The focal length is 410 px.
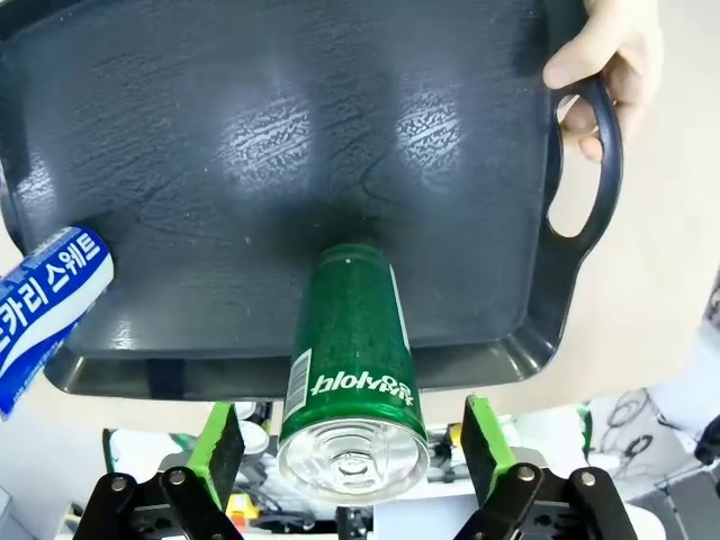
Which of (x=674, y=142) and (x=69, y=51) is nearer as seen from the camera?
(x=69, y=51)

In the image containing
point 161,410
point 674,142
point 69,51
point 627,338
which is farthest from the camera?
point 161,410

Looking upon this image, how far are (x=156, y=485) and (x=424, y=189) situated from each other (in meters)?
0.228

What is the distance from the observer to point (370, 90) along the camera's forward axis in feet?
0.757

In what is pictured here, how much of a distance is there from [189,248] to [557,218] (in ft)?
1.204

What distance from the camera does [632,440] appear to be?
2028mm

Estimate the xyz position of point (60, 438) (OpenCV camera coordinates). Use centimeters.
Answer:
(-179.7, 94.0, 184.5)

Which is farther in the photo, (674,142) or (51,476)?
(51,476)

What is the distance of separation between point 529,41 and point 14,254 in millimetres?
619

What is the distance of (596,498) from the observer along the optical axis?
77mm

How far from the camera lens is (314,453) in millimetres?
116

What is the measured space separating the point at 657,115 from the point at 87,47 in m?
0.540

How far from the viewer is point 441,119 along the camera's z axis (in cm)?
24.0

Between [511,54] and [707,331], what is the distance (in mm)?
2087

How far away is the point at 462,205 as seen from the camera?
0.267m

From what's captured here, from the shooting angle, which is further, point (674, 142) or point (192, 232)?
point (674, 142)

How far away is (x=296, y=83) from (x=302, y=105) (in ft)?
0.046

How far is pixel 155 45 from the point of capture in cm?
20.6

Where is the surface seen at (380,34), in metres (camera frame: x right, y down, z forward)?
(0.012, -0.147, 0.214)

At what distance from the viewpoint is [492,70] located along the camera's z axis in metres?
0.224

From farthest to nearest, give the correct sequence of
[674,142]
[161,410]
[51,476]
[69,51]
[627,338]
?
[51,476] > [161,410] > [627,338] > [674,142] > [69,51]

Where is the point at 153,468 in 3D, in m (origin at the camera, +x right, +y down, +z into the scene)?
(-0.409, 0.370, 0.676)

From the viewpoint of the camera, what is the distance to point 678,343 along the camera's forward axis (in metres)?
0.511
